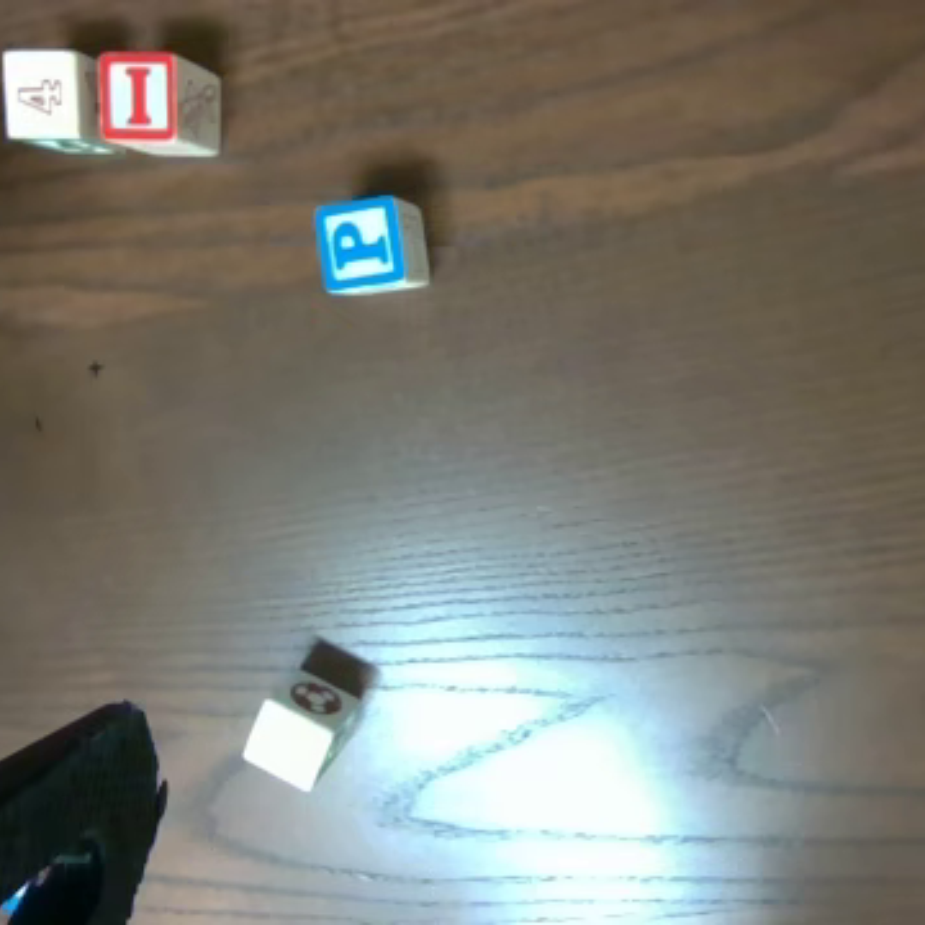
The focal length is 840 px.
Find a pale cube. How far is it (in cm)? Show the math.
Location: (160, 91)
Edges: (101, 104), (219, 104)
Size in pixels = 219 - 101 = 118 px
Physical size ≈ 4.0 cm
Distance from the camera = focal length · physical size / size in pixels = 840 · 4.0 / 118 = 28.5 cm
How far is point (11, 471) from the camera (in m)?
0.361
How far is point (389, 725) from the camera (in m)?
0.351
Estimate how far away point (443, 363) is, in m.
0.322
